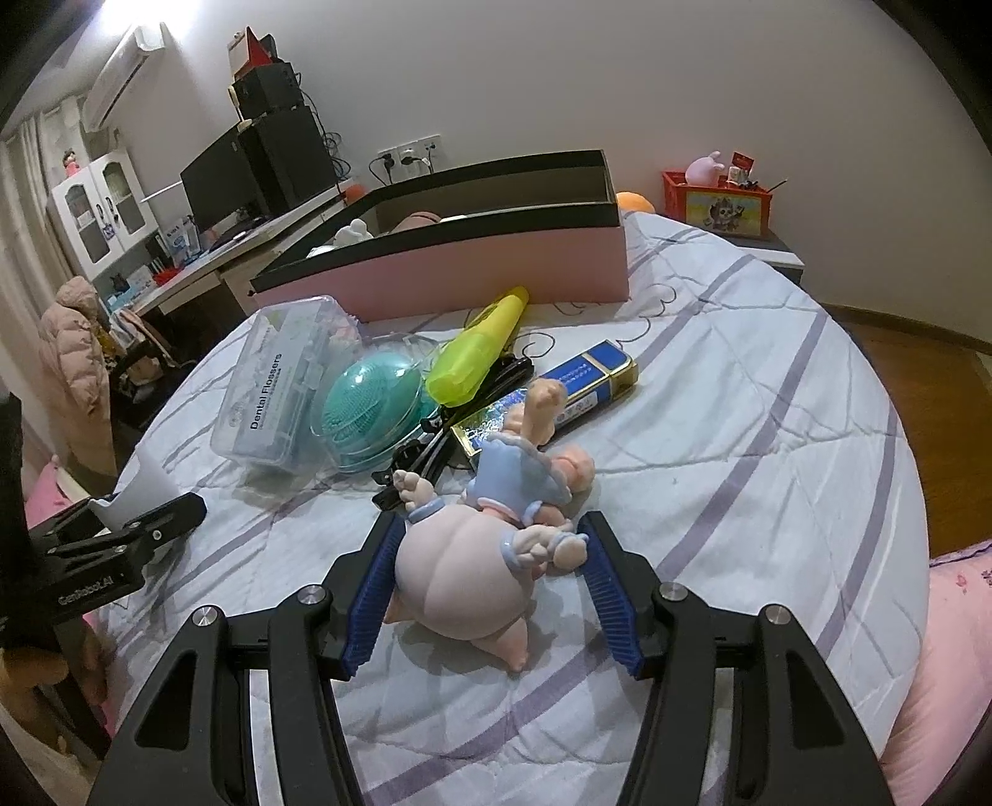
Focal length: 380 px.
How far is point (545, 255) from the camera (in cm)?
19.2
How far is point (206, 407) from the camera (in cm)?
24.0
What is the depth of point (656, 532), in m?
0.11
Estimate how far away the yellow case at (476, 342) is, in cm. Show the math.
Physical size ~ 2.1 cm
Edges: (460, 331), (499, 358)
Size in the image = sqrt((499 - 460)**2 + (358 - 331)**2) = 47 px
Distance = focal length * physical size / size in the image = 380 * 2.1 / 47 = 17.0 cm
